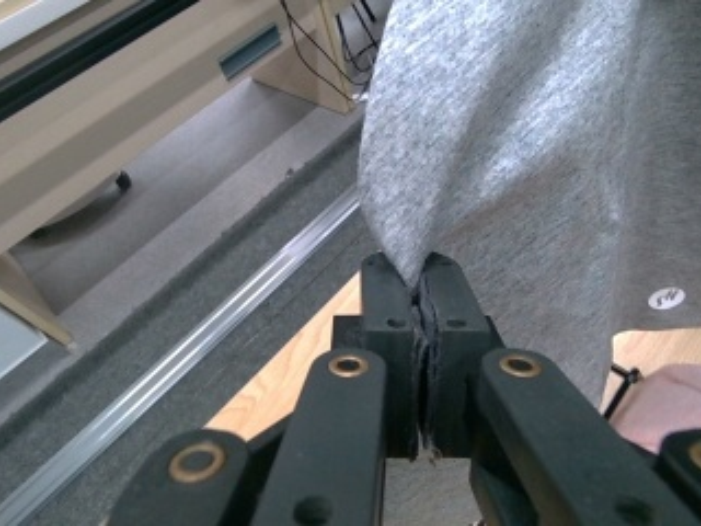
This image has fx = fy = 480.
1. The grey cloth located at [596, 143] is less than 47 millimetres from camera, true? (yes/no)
No.
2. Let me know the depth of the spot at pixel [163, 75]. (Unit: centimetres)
It's roughly 119.1 centimetres from the lens.
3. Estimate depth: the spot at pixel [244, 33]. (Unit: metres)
Roughly 1.297 metres.
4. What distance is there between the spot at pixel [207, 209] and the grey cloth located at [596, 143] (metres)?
About 1.519 metres, straight-line.
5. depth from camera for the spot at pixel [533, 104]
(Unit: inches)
Roughly 3.9 inches from the viewpoint.
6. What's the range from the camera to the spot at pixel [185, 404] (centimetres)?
Estimated at 113.1 centimetres.
